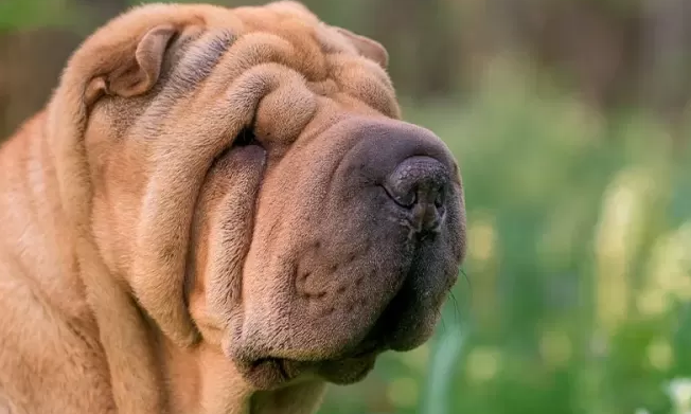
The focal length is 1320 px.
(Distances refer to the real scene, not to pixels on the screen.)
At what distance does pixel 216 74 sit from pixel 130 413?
657 mm

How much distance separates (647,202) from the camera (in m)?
5.30

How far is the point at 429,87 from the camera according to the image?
20964 millimetres

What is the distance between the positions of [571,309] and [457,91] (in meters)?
15.5

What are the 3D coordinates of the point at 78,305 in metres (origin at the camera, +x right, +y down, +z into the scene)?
(-0.50, 0.19, 2.48)

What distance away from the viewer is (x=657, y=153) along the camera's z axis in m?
10.2

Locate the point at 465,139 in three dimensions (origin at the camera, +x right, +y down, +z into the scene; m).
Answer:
(1.12, -0.63, 12.23)

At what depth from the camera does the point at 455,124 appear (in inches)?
526

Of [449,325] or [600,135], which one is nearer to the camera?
[449,325]

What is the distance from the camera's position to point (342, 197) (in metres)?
2.28

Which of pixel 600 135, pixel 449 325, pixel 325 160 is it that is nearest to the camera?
pixel 325 160

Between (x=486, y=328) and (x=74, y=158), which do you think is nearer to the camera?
(x=74, y=158)

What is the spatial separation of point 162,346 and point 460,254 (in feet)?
1.98

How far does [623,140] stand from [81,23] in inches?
324

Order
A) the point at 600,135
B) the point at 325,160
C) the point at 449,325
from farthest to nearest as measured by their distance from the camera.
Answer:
1. the point at 600,135
2. the point at 449,325
3. the point at 325,160

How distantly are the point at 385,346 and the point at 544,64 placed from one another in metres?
13.6

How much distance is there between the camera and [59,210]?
2519 mm

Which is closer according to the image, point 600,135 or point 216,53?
point 216,53

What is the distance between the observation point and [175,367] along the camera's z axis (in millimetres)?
2539

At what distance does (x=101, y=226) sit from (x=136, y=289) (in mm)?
137

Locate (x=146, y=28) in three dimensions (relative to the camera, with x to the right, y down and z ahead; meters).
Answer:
(-0.38, -0.35, 2.56)

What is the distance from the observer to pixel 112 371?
8.15ft

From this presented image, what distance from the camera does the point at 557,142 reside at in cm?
1139
